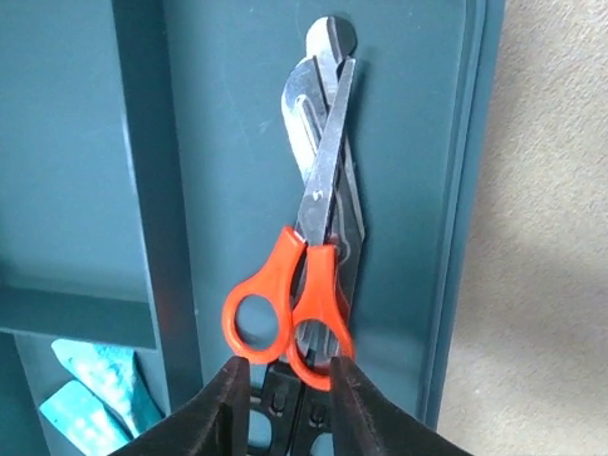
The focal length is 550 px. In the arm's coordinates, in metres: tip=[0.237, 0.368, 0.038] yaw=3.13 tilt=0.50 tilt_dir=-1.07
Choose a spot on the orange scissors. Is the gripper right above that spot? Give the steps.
Orange scissors: at (268, 285)
Spot straight below the gripper: (304, 336)
Error right in the image ≈ -0.010 m
Error up in the image ≈ 0.017 m
Image right, in the arm's axes = (cos(yaw), sin(yaw)) = (cos(3.13), sin(3.13)) = (-1.000, 0.012)
Image up, in the arm's axes = (-sin(yaw), cos(yaw)) = (-0.012, -1.000)
Move = error right · image right + error up · image up = -0.010 · (-1.000, 0.012) + 0.017 · (-0.012, -1.000) = (0.010, -0.017) m
New position = tip + move = (0.237, 0.368) + (0.010, -0.017) = (0.247, 0.351) m
Length of the move = √(0.010² + (-0.017)²) = 0.01972 m
Lined up (within 0.02 m)? 0.01972 < 0.02, so yes
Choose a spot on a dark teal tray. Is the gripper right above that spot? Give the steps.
Dark teal tray: at (68, 122)
Spot straight below the gripper: (304, 336)
Error right in the image ≈ -0.069 m
Error up in the image ≈ 0.059 m
Image right, in the arm's axes = (cos(yaw), sin(yaw)) = (cos(3.13), sin(3.13)) = (-1.000, 0.012)
Image up, in the arm's axes = (-sin(yaw), cos(yaw)) = (-0.012, -1.000)
Move = error right · image right + error up · image up = -0.069 · (-1.000, 0.012) + 0.059 · (-0.012, -1.000) = (0.068, -0.060) m
New position = tip + move = (0.237, 0.368) + (0.068, -0.060) = (0.305, 0.308) m
Length of the move = √(0.068² + (-0.060)²) = 0.091 m
Lined up (within 0.02 m)? 0.091 ≥ 0.02, so no
